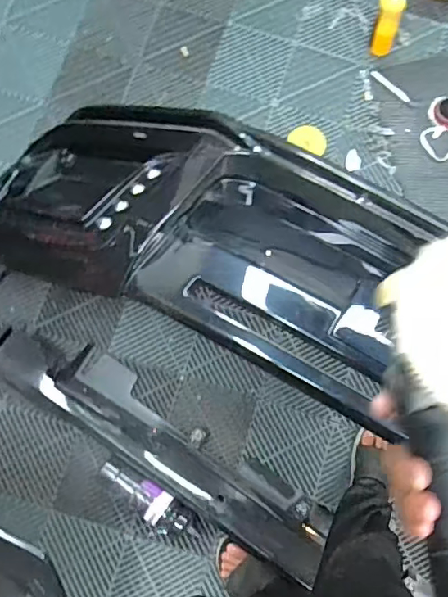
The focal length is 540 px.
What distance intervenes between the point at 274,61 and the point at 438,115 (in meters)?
0.46

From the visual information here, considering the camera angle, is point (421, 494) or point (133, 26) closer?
point (421, 494)

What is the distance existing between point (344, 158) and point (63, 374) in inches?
35.72

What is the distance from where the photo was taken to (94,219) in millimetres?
989

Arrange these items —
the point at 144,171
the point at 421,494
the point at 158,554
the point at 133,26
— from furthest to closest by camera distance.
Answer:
1. the point at 133,26
2. the point at 158,554
3. the point at 144,171
4. the point at 421,494

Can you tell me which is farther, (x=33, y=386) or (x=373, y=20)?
(x=373, y=20)

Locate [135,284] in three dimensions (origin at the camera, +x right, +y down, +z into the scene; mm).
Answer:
(-142, -18, 911)

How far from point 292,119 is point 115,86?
0.48 meters

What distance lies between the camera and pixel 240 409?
1.29 meters

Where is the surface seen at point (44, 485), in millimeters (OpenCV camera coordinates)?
(-424, 451, 1288)

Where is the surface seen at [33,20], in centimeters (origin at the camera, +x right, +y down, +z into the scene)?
(-50.8, -74.2, 162.0)

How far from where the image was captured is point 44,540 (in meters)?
1.26

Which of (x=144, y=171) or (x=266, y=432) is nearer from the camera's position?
(x=144, y=171)

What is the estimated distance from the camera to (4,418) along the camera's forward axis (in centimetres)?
132.3

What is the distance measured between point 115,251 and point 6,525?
0.75m

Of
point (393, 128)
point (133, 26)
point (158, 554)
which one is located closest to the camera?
point (158, 554)

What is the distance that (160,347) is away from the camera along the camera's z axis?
4.424ft

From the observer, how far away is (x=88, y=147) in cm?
125.3

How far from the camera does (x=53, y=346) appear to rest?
1.35m

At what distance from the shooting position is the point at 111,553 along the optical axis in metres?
1.22

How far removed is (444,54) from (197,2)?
0.69 meters

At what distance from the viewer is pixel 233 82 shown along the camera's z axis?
1511mm

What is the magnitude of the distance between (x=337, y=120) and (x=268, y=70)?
9.21 inches
